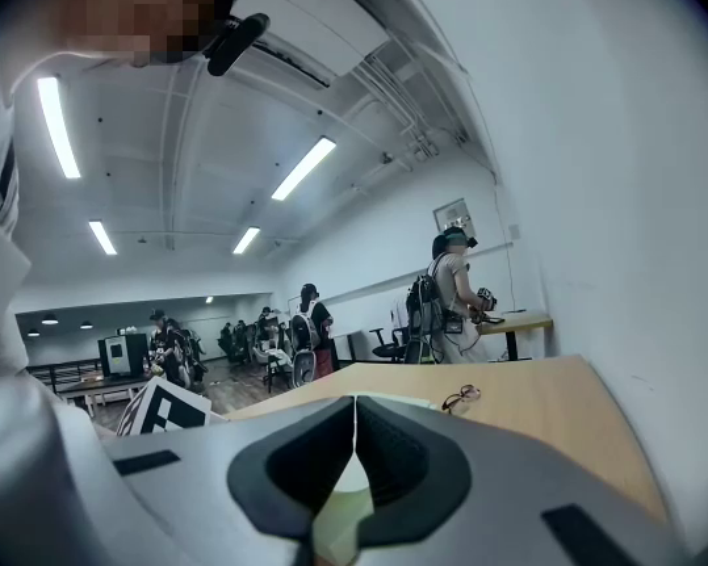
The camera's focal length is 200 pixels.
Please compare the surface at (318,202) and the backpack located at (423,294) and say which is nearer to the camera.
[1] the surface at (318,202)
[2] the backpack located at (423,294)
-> [2]
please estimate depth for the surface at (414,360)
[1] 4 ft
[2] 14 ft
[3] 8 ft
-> [1]
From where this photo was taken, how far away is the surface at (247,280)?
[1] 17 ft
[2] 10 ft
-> [1]
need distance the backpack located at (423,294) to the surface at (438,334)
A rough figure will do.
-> 1 ft
